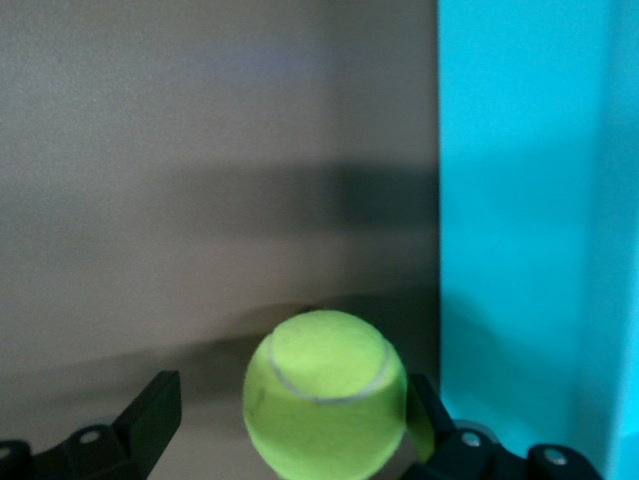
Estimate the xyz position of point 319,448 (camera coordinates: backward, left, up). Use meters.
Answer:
(-0.130, 0.001, -0.070)

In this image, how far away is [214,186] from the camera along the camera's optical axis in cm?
16.0

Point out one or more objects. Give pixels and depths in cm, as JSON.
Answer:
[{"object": "ball", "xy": [323, 391], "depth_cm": 13.4}]

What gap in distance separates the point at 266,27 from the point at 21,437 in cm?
19.7

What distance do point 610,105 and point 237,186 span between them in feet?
0.42

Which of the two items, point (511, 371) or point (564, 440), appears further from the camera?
point (511, 371)

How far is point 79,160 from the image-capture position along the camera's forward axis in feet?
0.47

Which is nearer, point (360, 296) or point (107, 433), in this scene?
point (107, 433)

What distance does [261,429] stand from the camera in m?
0.14

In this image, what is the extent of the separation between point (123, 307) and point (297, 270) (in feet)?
0.25

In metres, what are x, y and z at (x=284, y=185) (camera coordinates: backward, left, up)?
(-0.168, 0.016, 0.024)

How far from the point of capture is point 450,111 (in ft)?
0.53

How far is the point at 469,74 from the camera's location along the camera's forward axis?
14.5cm

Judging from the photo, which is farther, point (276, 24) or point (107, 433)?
point (276, 24)

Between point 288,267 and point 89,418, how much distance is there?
4.28 inches

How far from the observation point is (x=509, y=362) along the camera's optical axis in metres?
0.15

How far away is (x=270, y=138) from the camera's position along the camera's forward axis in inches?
6.38

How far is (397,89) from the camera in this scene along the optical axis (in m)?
0.17
